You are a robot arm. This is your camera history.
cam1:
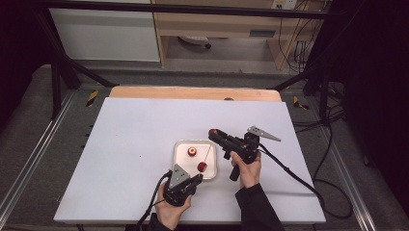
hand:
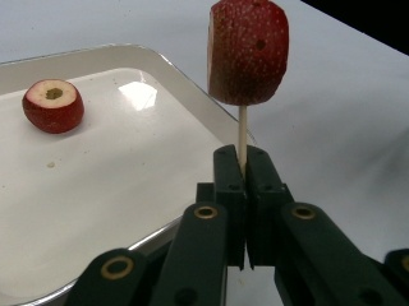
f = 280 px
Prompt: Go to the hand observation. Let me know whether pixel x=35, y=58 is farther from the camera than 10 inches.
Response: No

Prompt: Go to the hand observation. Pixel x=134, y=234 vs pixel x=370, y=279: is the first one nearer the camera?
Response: No

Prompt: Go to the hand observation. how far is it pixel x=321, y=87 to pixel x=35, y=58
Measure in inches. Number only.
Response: 9.4

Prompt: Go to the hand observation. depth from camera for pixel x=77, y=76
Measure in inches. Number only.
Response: 8.0

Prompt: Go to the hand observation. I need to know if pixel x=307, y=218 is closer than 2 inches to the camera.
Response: No

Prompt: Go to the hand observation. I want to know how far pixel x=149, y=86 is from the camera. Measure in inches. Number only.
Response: 8.4

